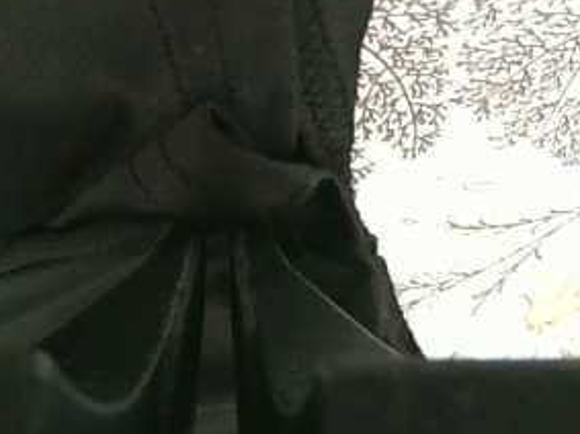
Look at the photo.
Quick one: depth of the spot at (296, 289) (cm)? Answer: 10.4 centimetres.
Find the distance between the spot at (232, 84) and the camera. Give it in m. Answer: 0.126 metres.
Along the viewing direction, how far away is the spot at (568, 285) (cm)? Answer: 19.8 centimetres.
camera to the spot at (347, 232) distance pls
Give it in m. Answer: 0.147 metres.
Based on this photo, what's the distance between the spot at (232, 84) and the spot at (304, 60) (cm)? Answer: 1.2 centimetres.
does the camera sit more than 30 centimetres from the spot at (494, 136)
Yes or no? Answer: No.
